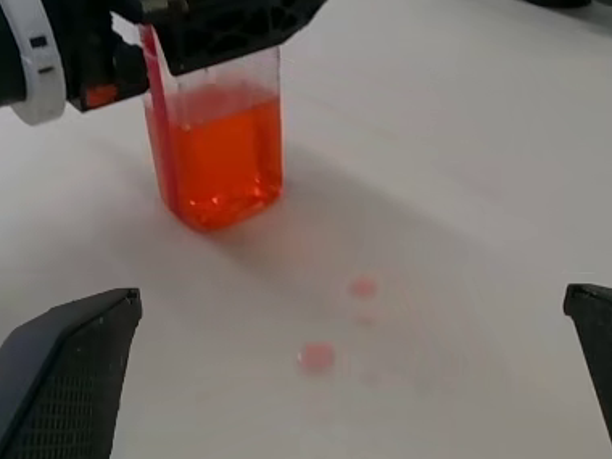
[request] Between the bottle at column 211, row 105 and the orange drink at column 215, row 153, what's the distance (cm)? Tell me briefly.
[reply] About 2.5cm apart.
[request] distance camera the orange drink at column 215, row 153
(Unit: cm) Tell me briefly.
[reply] About 28.3cm from the camera.
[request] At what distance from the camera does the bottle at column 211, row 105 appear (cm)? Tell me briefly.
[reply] About 26.6cm.
